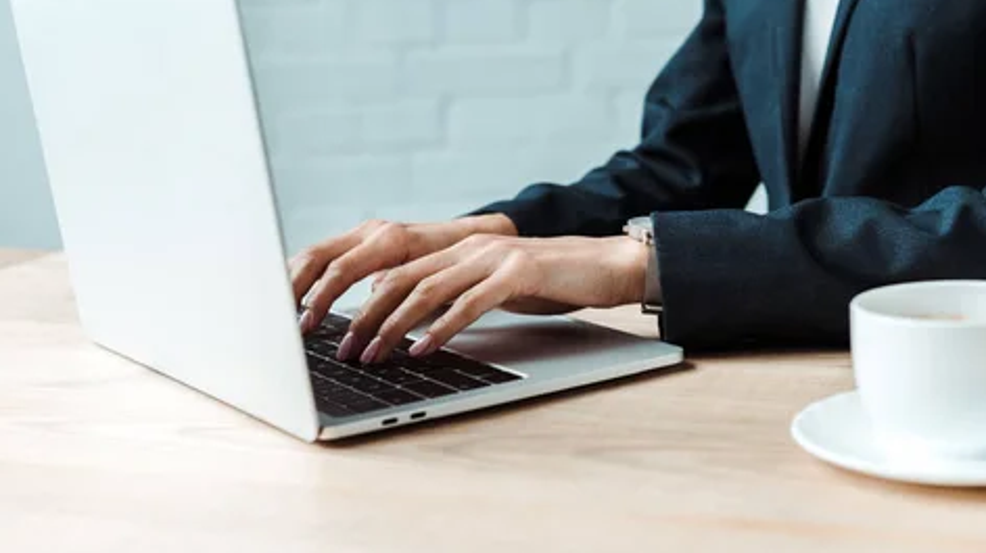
<question>Ranking the white cup seen at column 964, row 364 and the laptop keyboard by distance from the camera, which comes out farther? Tell me briefly.</question>
<answer>Looks like the laptop keyboard.</answer>
<question>In this picture, how far from the camera is the surface at column 811, row 134? Measure in feet. Round it. Tell me briefly.</question>
<answer>5 feet or so.</answer>
<question>The laptop seen at column 224, row 224 is it farther from camera than the surface at column 755, row 245?</question>
<answer>No</answer>
<question>Estimate the distance between the camera and the surface at column 867, row 92. Measure in feet. Round it. Answer in a sentence.</question>
<answer>I'd estimate 5 feet.</answer>
<question>What distance is the surface at column 817, row 132 from the camera at? Measure in feet. Round it. Tell me briefly.</question>
<answer>5 feet from the camera.</answer>
<question>How far is the surface at column 811, row 134 to the white cup seen at column 964, row 364? Measure in feet. Round it. Tell me briefly.</question>
<answer>Roughly 2 feet.</answer>
<question>What's the straight distance from the surface at column 755, row 245 over to the laptop seen at column 224, row 224? Measure in feet. Round it. Tell me briefly.</question>
<answer>Close to 1 foot.</answer>
